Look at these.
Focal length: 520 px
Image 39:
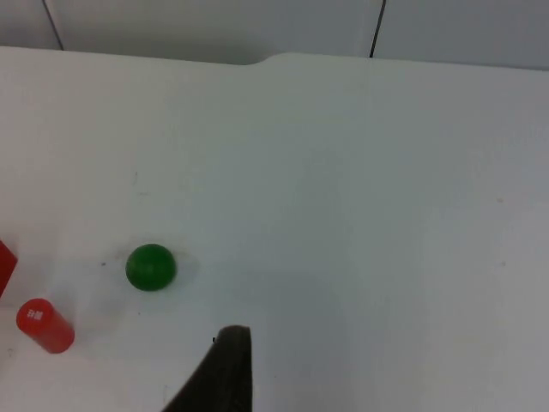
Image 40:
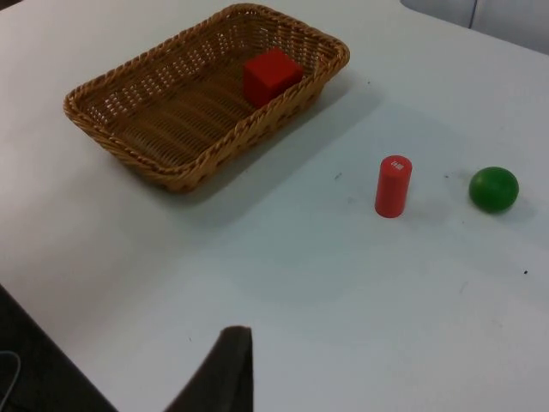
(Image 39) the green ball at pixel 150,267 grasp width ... 4.5 cm.
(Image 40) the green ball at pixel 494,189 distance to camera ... 49.3 cm.
